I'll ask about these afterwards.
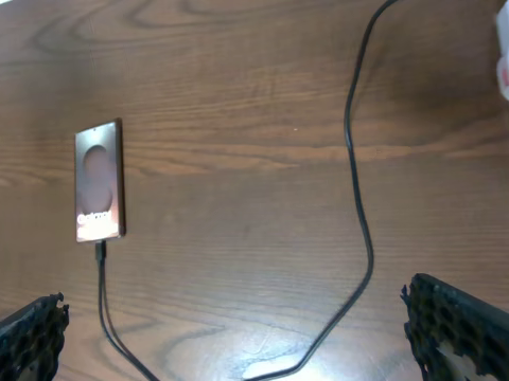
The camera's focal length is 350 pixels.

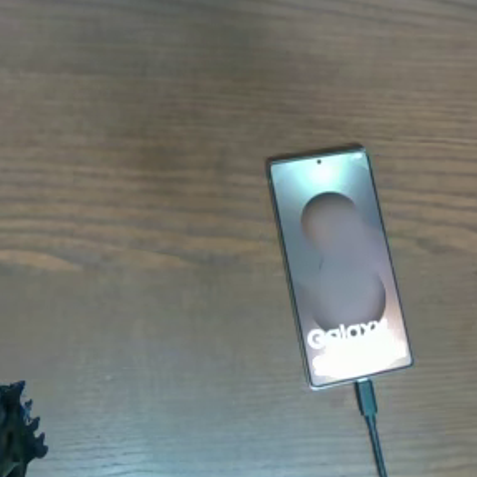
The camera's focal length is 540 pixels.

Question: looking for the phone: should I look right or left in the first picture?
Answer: Left

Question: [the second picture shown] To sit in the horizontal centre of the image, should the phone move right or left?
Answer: Left

